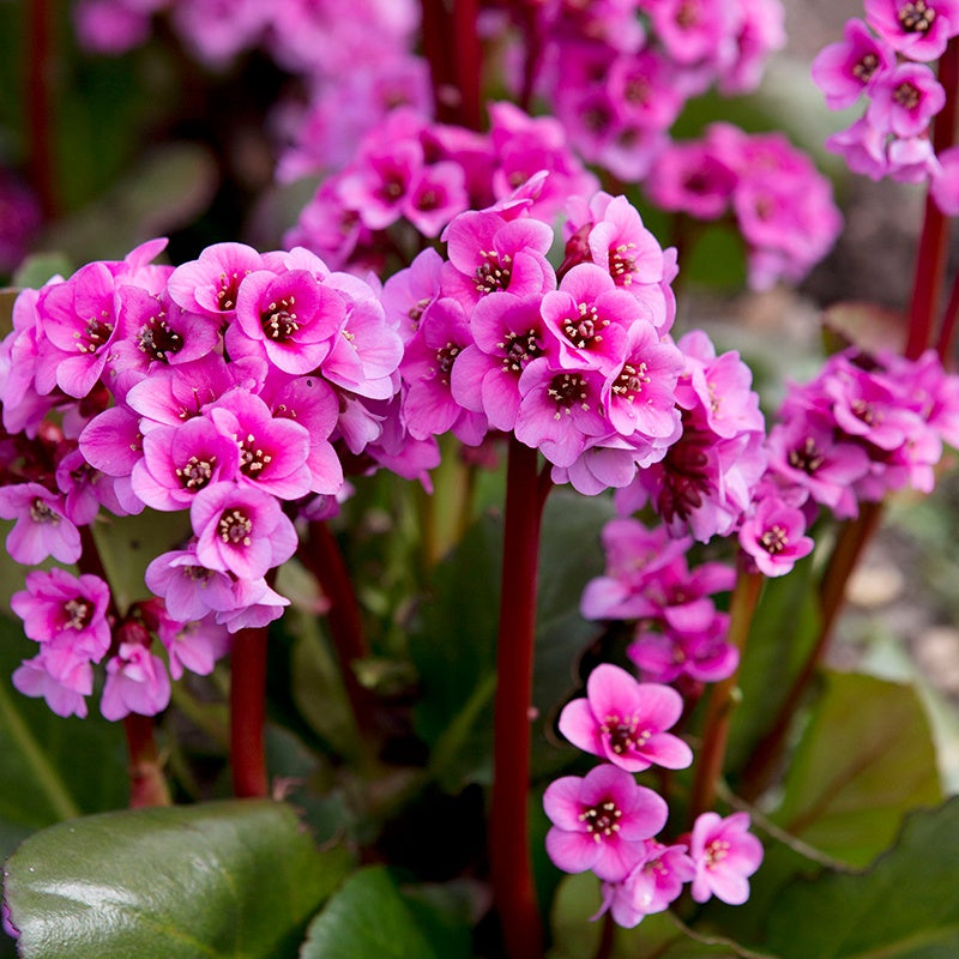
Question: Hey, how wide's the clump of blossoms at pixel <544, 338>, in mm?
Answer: 53 mm

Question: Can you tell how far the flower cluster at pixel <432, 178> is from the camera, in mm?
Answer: 408 mm

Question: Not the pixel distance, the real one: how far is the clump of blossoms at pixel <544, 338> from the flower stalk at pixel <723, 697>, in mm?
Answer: 97 mm

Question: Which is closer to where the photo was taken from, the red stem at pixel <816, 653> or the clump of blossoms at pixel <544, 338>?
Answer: The clump of blossoms

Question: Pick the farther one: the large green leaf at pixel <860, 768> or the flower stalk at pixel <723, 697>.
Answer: The large green leaf

